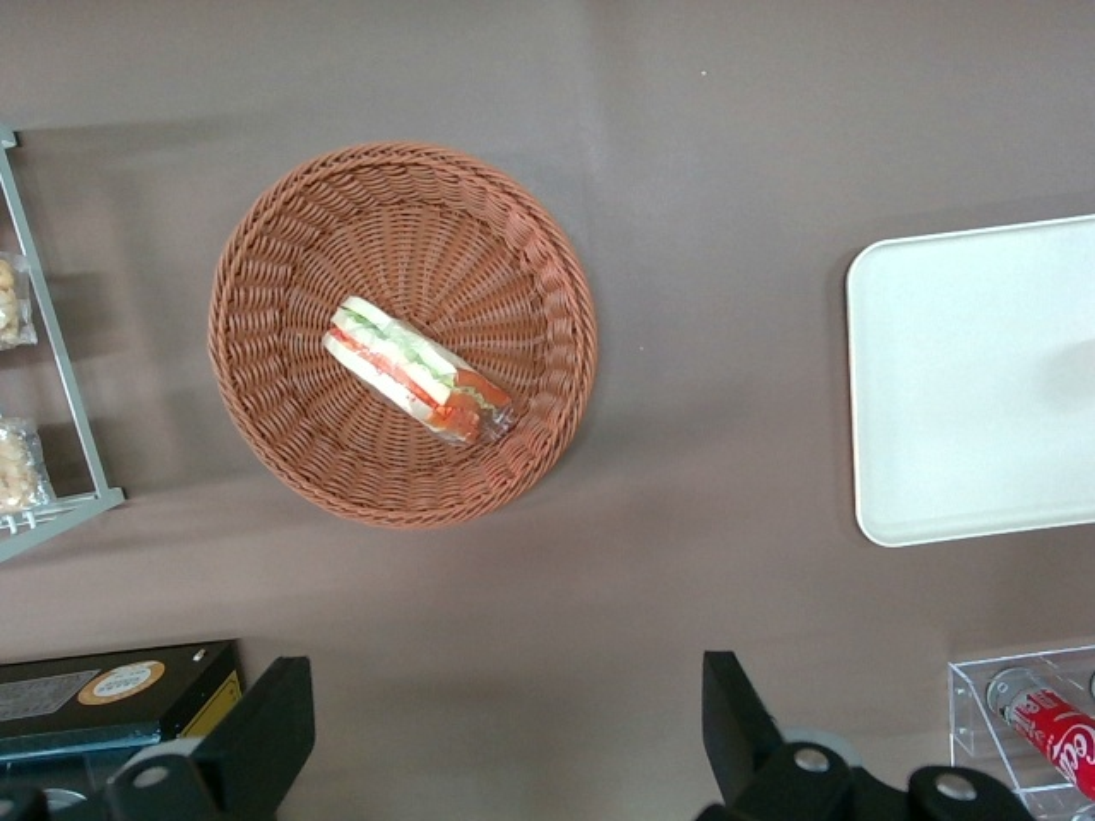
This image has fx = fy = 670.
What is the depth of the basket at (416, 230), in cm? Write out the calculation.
Real size ≈ 28.9 cm
Opposite edges: (402, 144), (402, 527)
Size in the image = 527 − 144 = 383 px
Depth = focal length × real size / size in the image = 670 × 28.9 / 383 = 50.6 cm
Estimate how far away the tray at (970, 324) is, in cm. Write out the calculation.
Real size ≈ 26.4 cm
Opposite edges: (969, 230), (981, 535)
Size in the image = √((981 − 969)² + (535 − 230)²) = 305 px
Depth = focal length × real size / size in the image = 670 × 26.4 / 305 = 58.0 cm
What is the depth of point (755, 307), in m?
0.55
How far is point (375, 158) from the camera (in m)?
0.47
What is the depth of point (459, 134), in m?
0.53
